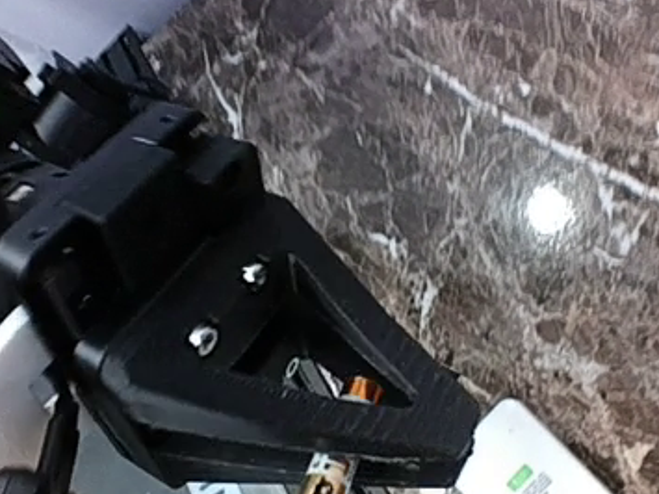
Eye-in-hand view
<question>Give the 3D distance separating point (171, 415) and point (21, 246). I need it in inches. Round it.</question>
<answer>Approximately 2 inches.</answer>
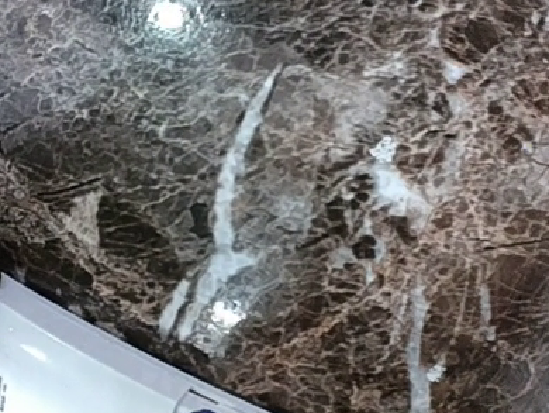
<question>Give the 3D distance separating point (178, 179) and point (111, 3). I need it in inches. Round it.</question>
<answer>Approximately 2 inches.</answer>
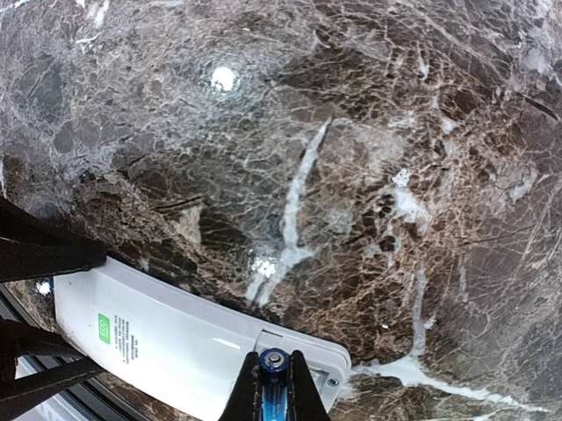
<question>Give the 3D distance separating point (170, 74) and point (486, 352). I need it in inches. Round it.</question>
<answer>Approximately 7 inches.</answer>
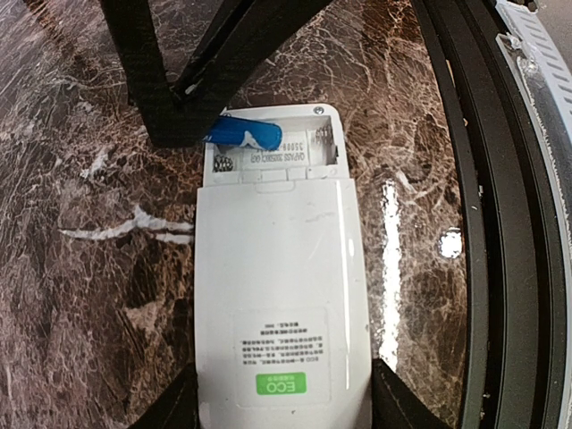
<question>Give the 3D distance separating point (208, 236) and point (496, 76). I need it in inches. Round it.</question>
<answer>Approximately 7 inches.</answer>
